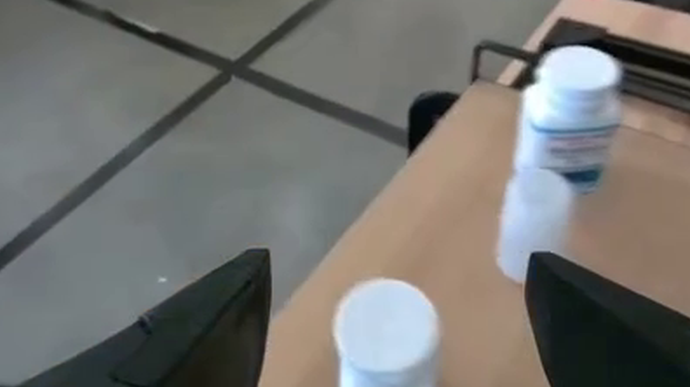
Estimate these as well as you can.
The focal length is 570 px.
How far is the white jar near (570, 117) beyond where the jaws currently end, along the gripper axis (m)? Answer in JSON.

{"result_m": 0.203}

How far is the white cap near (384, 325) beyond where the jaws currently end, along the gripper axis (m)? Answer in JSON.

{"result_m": 0.084}

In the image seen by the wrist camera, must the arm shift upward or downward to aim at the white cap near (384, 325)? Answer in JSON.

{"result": "down"}

